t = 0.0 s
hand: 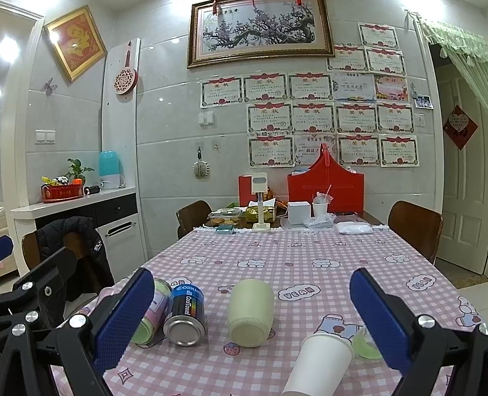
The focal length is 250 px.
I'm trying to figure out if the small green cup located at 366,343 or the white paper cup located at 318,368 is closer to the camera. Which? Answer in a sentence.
Between the white paper cup located at 318,368 and the small green cup located at 366,343, the nearer to the camera turns out to be the white paper cup.
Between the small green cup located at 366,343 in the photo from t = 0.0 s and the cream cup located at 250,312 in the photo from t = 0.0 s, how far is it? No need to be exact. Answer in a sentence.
As the crow flies, the cream cup located at 250,312 in the photo from t = 0.0 s to the small green cup located at 366,343 in the photo from t = 0.0 s is 18 cm.
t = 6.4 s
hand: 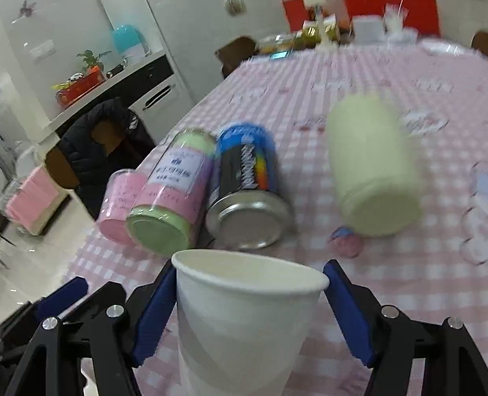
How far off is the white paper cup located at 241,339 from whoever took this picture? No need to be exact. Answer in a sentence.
Relative to the camera, the white paper cup located at 241,339 sits at a depth of 8 cm.
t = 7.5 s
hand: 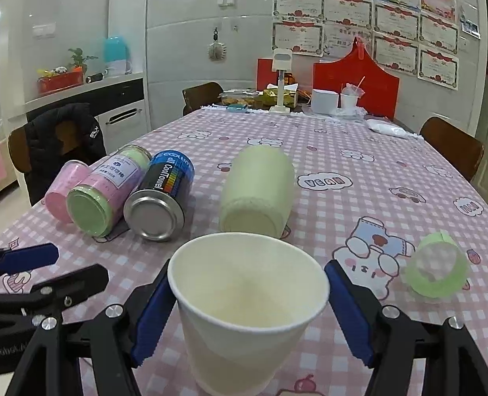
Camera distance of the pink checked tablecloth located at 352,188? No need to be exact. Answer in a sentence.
The estimated depth of the pink checked tablecloth located at 352,188 from the camera is 36 cm.
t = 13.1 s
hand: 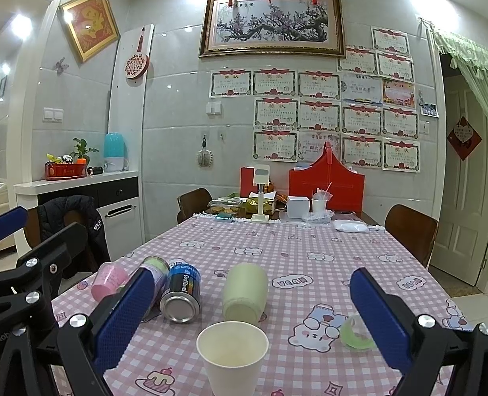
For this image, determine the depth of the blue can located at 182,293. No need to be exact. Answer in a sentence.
The blue can located at 182,293 is at a depth of 35 cm.
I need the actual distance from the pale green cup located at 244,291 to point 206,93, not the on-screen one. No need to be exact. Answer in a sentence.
Measured point to point, the pale green cup located at 244,291 and point 206,93 are 146 cm apart.
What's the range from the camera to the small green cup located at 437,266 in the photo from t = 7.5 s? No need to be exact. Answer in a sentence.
The camera's distance to the small green cup located at 437,266 in the photo from t = 7.5 s comes out to 18 cm.
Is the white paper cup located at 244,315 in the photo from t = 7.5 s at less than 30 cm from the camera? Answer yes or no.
Yes
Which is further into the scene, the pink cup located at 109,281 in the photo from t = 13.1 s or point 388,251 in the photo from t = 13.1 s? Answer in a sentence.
Of the pink cup located at 109,281 in the photo from t = 13.1 s and point 388,251 in the photo from t = 13.1 s, the more remote from the camera is point 388,251 in the photo from t = 13.1 s.
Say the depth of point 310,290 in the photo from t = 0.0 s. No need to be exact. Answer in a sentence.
The distance between the lens and point 310,290 in the photo from t = 0.0 s is 50 cm.
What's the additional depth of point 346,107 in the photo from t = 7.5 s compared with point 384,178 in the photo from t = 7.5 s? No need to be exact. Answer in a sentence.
From the camera, point 346,107 in the photo from t = 7.5 s is more distant than point 384,178 in the photo from t = 7.5 s by 44 cm.
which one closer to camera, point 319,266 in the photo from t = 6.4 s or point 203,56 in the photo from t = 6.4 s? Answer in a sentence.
Looking at point 319,266 in the photo from t = 6.4 s and point 203,56 in the photo from t = 6.4 s, the camera sits closer to point 319,266 in the photo from t = 6.4 s.
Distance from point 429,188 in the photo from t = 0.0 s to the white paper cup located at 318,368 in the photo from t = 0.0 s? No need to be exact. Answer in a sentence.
Measured in 3D, the distance from the white paper cup located at 318,368 in the photo from t = 0.0 s to point 429,188 in the photo from t = 0.0 s is 158 cm.
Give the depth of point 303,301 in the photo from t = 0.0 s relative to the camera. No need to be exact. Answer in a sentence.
Point 303,301 in the photo from t = 0.0 s sits 46 cm from the camera.
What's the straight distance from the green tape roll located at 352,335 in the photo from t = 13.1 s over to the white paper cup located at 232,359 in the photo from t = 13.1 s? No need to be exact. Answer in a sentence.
The white paper cup located at 232,359 in the photo from t = 13.1 s lies at a distance from the green tape roll located at 352,335 in the photo from t = 13.1 s of about 19 cm.
